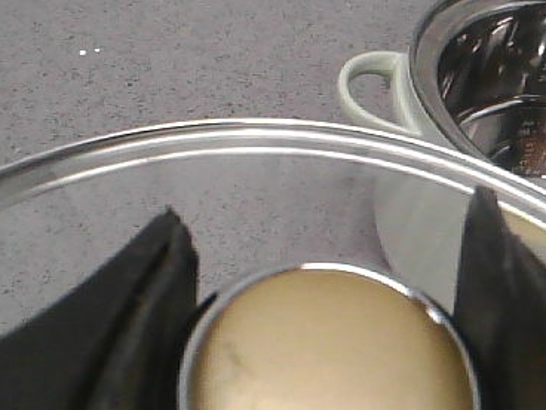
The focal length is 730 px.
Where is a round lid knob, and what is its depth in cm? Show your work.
Position in the image: (322, 367)
Edge pixels: (182, 383), (473, 377)
Apparent size = √((473 - 182)² + (383 - 377)²) = 291 px
Physical size ≈ 3.8 cm
Distance = focal length · physical size / apparent size = 730 · 3.8 / 291 = 9.5 cm
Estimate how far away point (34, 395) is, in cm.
6.9
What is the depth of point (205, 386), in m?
0.09
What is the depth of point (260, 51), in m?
0.62
